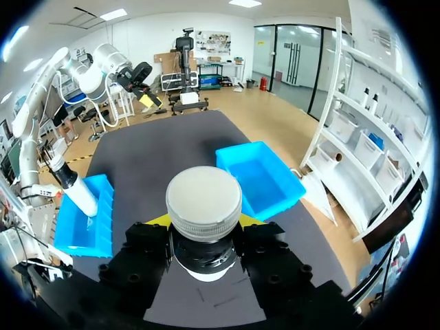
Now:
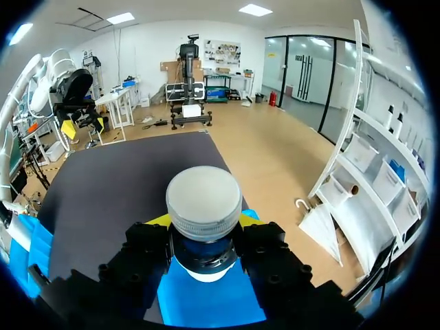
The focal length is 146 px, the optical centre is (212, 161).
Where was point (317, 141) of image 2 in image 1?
[306, 122]
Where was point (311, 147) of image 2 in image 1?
[301, 126]
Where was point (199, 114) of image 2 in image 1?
[196, 101]
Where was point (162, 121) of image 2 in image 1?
[162, 109]
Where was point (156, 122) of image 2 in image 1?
[156, 111]
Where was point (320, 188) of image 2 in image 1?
[310, 158]
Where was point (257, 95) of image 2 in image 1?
[248, 81]
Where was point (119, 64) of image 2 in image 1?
hidden
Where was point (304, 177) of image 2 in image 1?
[296, 151]
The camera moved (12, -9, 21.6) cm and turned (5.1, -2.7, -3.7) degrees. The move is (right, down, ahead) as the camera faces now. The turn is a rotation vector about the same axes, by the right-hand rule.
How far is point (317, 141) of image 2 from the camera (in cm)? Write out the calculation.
Same point in image 1: (306, 122)
Lens distortion: too large to triangulate
Depth by eye ≈ 217.5 cm
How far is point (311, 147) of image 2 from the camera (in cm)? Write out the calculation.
Same point in image 1: (301, 126)
Lens distortion: too large to triangulate
Depth by eye ≈ 200.6 cm
